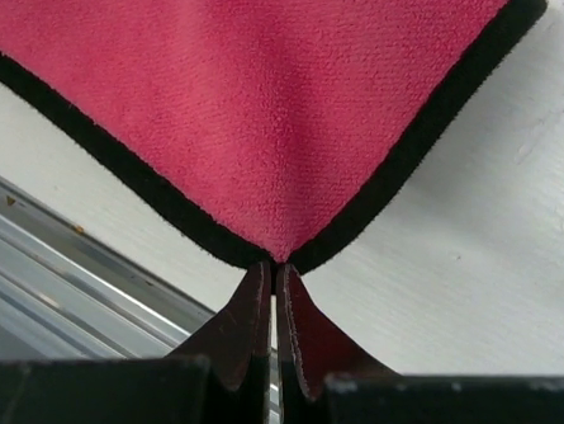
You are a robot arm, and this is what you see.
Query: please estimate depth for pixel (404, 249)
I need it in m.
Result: 0.210 m.
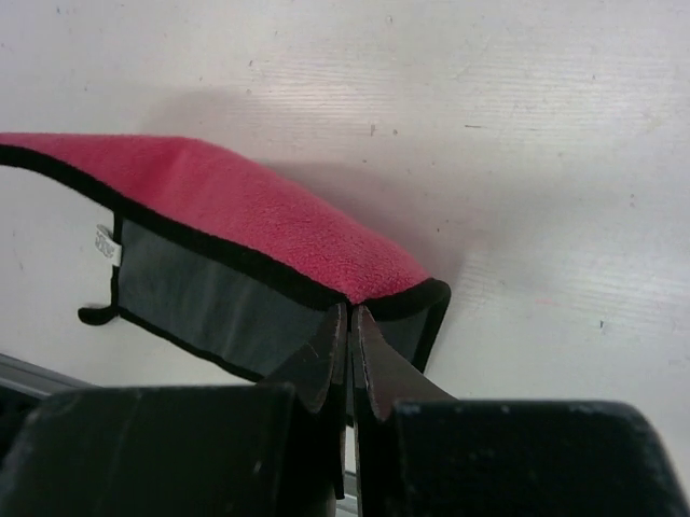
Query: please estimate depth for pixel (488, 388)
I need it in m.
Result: 0.289 m.
